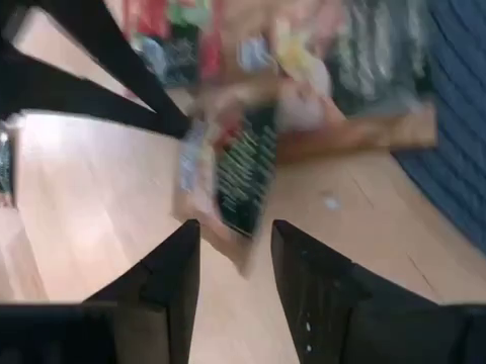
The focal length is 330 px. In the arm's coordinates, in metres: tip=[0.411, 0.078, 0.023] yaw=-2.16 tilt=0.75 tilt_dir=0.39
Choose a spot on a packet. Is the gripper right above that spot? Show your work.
Packet: at (232, 182)
Spot straight below the gripper: (254, 235)
Error right in the picture ≈ -0.009 m
Error up in the picture ≈ 0.018 m
Picture right, in the arm's axes = (cos(yaw), sin(yaw)) = (cos(-2.16), sin(-2.16)) = (-0.556, -0.831)
Picture up, in the arm's axes = (-sin(yaw), cos(yaw)) = (0.831, -0.556)
Move = error right * picture right + error up * picture up = -0.009 * (-0.556, -0.831) + 0.018 * (0.831, -0.556) = (0.020, -0.003) m
Target = tip + move = (0.411, 0.078) + (0.020, -0.003) = (0.431, 0.075) m
Length of the move = sqrt(0.020^2 + (-0.003)^2) = 0.02022 m
Lined up (within 0.02 m)? 0.02022 >= 0.02, so no
